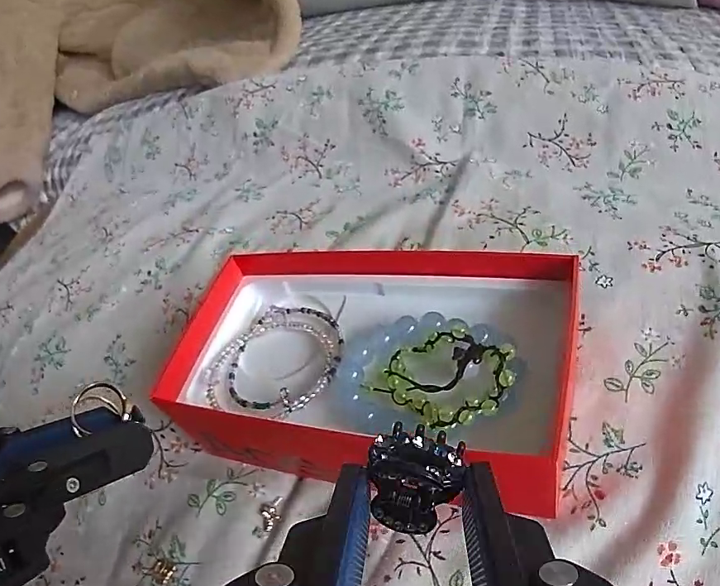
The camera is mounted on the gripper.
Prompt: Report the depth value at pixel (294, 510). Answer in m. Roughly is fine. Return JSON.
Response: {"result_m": 0.22}

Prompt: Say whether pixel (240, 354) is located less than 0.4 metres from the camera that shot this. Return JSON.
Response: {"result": true}

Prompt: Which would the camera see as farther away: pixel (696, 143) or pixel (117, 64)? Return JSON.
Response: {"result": "pixel (117, 64)"}

